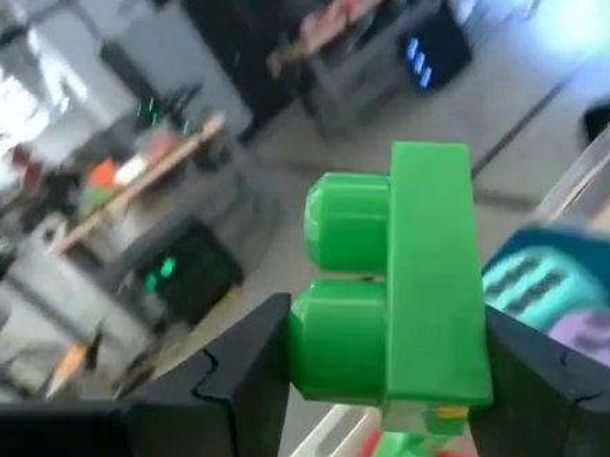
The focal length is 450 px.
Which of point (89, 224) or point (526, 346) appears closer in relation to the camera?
point (526, 346)

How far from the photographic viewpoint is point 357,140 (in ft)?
12.243

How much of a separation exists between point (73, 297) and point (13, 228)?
23.05 inches

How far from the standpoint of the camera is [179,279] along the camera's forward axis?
278.8cm

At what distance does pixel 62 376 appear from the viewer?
292.6cm

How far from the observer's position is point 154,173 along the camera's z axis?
114.04 inches

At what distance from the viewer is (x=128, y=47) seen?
3665mm

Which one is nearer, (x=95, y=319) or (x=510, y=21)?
(x=95, y=319)

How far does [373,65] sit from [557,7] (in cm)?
151.7

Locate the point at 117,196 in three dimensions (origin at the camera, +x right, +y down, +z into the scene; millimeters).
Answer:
(-1148, -192, 2813)

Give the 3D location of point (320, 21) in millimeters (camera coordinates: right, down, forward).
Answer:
(132, -1672, 3612)

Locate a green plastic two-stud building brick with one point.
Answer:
(399, 291)

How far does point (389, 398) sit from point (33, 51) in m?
4.122

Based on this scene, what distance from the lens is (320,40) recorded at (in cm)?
355.9

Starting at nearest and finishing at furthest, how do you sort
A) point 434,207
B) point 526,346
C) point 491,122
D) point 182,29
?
point 526,346 < point 434,207 < point 491,122 < point 182,29

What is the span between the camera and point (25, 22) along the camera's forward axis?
3.394 meters

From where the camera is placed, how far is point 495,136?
2477 mm

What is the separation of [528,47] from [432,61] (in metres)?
0.701
